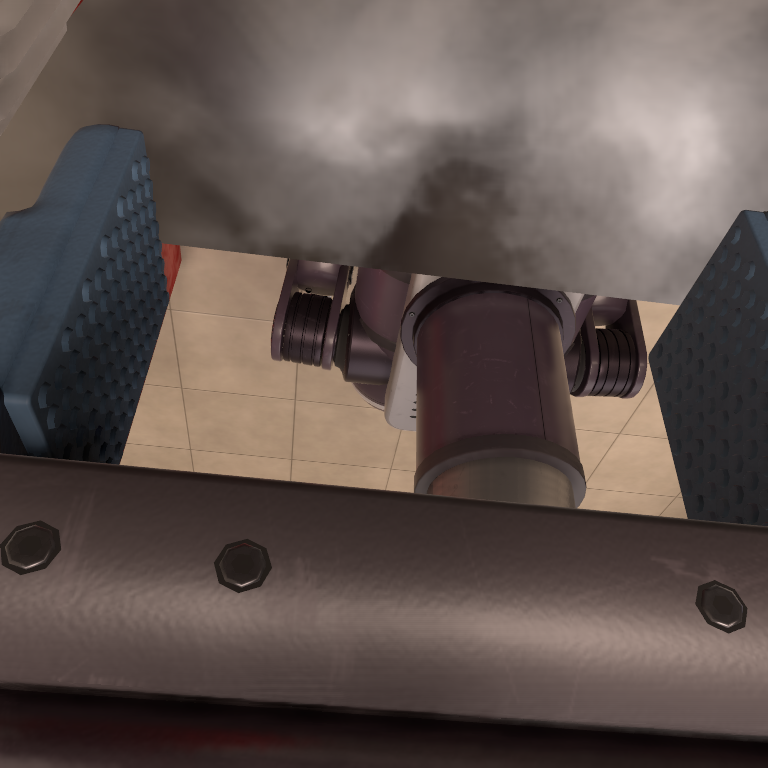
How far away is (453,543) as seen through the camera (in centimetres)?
6.7

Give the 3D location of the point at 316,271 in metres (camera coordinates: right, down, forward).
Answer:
(-0.090, -0.151, 0.975)

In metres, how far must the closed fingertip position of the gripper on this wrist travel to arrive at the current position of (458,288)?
0.648

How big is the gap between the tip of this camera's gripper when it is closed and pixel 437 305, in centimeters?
65.1

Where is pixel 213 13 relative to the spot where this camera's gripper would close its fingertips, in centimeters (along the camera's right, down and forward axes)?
(-7.0, -11.2, 13.6)

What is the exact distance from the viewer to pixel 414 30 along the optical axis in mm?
267

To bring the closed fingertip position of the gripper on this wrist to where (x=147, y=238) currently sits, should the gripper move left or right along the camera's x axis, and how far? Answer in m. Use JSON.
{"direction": "left", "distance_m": 0.046}

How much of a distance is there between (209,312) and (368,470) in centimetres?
76.6

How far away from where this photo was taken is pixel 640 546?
0.226 ft

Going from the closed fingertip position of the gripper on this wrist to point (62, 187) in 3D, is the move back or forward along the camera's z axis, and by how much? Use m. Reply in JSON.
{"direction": "back", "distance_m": 0.030}

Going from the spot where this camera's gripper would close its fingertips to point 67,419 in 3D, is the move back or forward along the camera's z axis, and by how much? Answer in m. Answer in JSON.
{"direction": "back", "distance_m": 0.038}

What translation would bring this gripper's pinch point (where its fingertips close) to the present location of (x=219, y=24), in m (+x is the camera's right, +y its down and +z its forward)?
(-0.069, -0.110, 0.139)

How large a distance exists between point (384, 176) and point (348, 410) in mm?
1671

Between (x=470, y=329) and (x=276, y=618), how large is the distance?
0.683m

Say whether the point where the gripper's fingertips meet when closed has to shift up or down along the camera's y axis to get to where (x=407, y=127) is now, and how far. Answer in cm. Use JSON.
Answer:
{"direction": "up", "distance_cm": 8.3}

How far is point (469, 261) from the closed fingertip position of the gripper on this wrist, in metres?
0.230

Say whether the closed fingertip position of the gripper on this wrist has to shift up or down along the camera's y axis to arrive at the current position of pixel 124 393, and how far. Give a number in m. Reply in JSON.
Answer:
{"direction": "down", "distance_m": 0.024}

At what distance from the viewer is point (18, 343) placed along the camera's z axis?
82 millimetres

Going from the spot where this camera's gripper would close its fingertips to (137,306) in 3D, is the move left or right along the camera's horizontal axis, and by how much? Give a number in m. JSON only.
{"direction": "left", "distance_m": 0.048}

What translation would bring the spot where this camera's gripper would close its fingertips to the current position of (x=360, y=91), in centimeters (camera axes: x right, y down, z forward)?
(-1.8, -9.3, 15.8)
